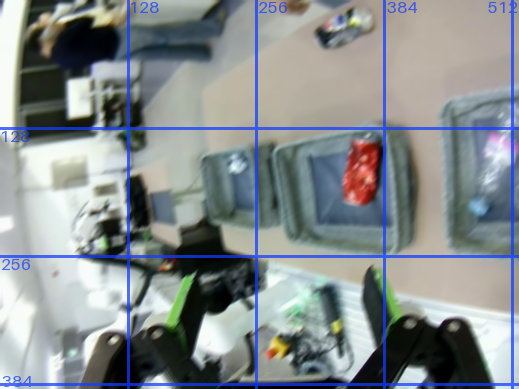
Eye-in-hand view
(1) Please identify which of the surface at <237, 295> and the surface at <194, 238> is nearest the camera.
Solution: surface at <194, 238>
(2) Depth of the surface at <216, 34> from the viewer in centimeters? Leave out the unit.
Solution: 231
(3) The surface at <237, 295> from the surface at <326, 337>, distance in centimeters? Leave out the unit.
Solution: 191
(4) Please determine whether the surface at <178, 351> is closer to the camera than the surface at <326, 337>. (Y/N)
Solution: Y.
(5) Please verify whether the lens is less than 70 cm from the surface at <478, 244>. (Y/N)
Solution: Y.
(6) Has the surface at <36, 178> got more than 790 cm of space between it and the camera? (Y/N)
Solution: N.
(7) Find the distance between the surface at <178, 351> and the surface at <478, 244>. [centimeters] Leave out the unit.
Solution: 45
